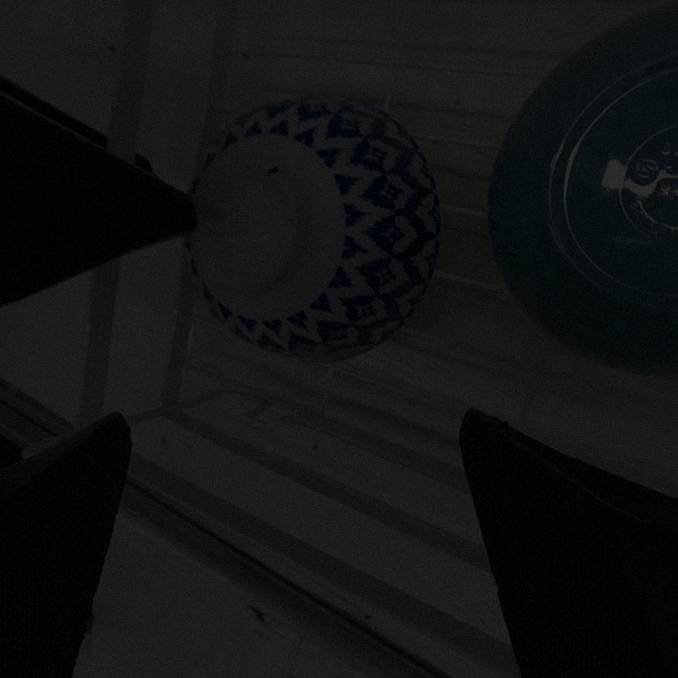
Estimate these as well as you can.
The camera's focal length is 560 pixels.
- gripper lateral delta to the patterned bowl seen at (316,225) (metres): 0.007 right
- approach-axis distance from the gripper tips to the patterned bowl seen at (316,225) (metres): 0.072
